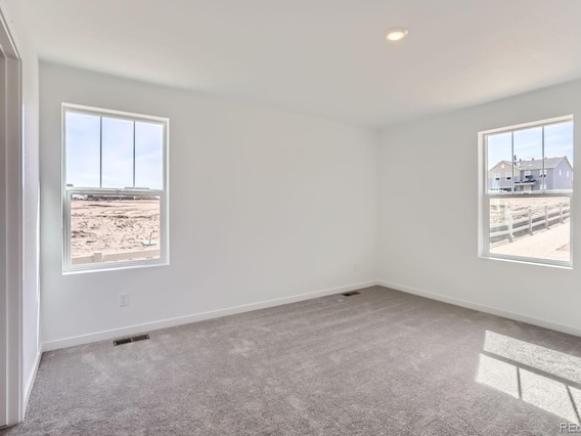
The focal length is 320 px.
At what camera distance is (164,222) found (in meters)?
3.41

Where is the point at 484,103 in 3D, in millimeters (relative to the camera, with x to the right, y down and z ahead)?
(2296, -1349, 3752)

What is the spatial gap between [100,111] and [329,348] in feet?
10.0

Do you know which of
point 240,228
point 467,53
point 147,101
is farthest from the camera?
point 240,228

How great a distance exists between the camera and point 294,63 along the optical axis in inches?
109

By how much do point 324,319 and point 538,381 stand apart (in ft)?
6.31

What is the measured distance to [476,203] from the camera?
392cm

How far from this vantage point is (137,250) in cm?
332

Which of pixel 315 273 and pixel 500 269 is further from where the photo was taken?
pixel 315 273

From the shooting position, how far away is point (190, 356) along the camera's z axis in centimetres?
272

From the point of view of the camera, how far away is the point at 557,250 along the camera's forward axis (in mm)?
3278

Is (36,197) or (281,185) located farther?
(281,185)

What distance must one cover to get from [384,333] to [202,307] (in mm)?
1964

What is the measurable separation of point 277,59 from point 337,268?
118 inches

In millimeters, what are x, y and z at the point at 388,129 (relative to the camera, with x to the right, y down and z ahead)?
(1523, -1375, 4970)

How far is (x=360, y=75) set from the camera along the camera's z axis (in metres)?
3.00

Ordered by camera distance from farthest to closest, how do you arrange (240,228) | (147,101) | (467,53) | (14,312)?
(240,228), (147,101), (467,53), (14,312)

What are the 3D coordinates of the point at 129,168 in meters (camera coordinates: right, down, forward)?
(-1.61, -0.49, 3.26)

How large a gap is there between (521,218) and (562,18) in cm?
222

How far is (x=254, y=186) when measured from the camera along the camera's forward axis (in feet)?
12.9

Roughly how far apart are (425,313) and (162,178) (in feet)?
11.0

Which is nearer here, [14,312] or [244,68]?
[14,312]

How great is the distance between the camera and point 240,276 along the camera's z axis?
3.85 meters
